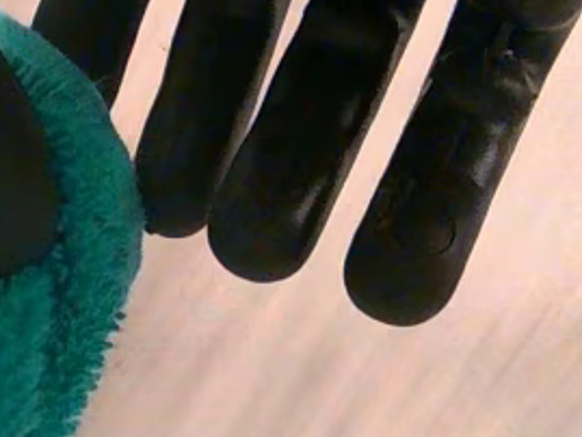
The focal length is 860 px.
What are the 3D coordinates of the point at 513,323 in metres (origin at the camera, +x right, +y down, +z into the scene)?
(0.133, 0.065, 0.545)

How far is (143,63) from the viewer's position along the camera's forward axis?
0.642m

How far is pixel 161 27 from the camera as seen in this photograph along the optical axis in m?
0.650

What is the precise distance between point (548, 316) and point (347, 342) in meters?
0.120

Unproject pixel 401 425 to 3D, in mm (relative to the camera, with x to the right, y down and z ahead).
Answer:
(66, 127, 531)

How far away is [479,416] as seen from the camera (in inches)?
20.75

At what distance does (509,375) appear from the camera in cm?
53.4

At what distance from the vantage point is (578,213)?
1.857 feet

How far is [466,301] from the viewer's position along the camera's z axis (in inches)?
21.87

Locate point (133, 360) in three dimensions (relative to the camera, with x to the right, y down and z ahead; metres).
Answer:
(-0.107, 0.097, 0.570)

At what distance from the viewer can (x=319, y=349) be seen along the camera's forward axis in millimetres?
556

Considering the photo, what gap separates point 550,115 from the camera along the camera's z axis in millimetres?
593

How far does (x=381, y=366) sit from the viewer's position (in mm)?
547
